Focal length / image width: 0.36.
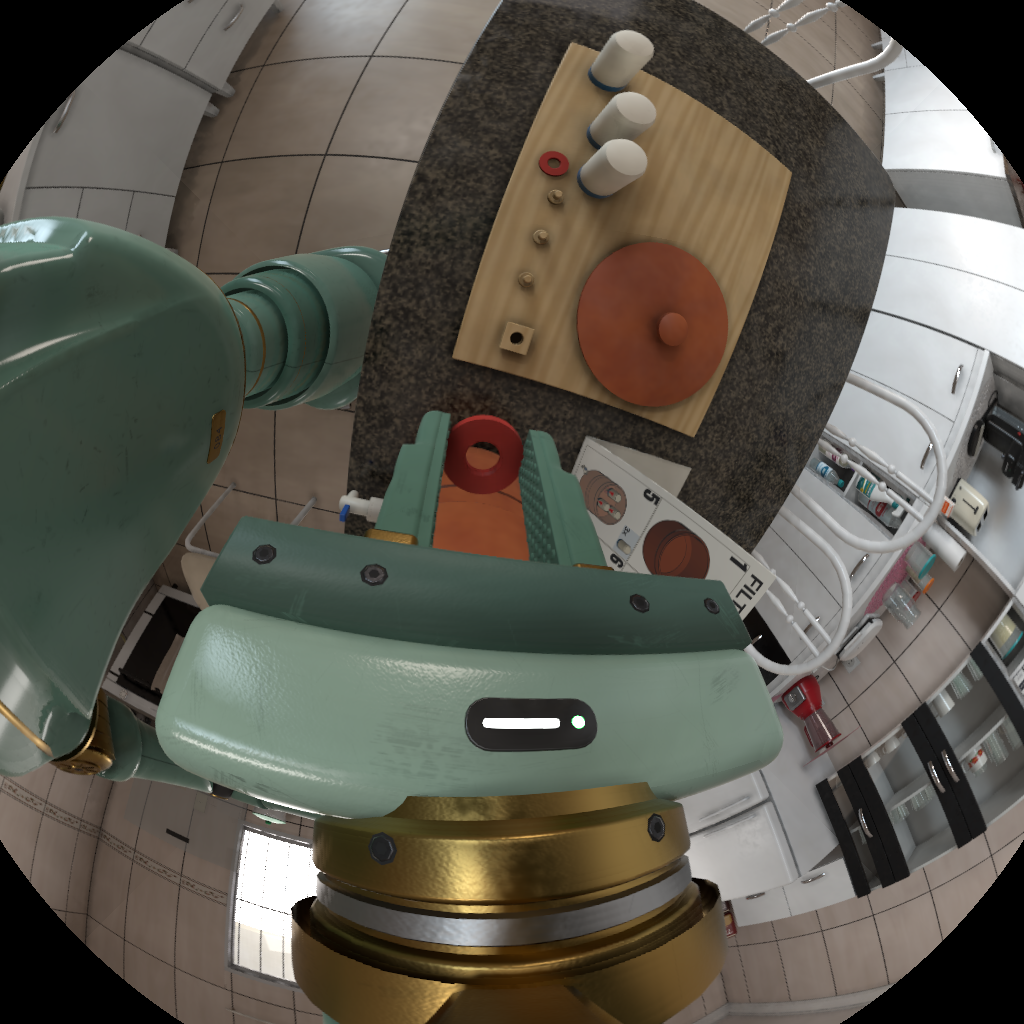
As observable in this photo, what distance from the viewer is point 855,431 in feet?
3.411

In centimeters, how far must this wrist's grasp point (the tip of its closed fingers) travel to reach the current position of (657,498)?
31.8

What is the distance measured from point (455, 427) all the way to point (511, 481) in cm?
3.3

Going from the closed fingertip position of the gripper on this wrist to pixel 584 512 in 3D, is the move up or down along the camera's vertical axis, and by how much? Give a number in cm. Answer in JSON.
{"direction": "down", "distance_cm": 2.9}

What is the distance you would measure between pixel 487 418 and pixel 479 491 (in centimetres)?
3.3

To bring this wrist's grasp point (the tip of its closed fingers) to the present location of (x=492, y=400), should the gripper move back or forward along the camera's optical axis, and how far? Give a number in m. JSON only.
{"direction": "forward", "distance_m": 0.300}

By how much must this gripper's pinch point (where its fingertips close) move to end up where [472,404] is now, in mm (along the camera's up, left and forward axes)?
(107, 39, 300)

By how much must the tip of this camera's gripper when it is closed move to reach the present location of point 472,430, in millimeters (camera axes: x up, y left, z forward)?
(3, 4, -9)

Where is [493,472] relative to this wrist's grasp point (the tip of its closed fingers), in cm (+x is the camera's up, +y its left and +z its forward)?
(-1.3, -0.3, 0.2)

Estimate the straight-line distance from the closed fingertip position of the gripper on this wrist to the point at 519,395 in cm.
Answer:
32.3

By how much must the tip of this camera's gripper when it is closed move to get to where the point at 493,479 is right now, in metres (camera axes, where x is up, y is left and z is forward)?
(-0.015, -0.003, 0.004)

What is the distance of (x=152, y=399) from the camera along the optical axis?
173mm

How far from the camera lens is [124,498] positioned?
165 mm

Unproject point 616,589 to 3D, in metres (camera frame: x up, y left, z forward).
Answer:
(-0.016, -0.021, 0.070)

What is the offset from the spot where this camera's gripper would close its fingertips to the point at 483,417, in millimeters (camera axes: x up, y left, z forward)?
(8, 0, -10)

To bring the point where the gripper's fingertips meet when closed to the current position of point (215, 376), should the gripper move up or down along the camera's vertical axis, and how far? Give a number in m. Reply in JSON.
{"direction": "up", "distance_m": 0.099}

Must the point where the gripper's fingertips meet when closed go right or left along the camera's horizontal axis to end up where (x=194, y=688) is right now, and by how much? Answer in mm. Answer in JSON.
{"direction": "left", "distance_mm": 32}

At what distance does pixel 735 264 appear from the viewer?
34.8cm

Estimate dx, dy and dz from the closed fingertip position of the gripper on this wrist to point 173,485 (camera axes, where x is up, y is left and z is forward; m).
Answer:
(-0.005, 0.303, 0.087)

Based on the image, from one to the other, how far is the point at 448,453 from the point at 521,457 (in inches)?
1.17
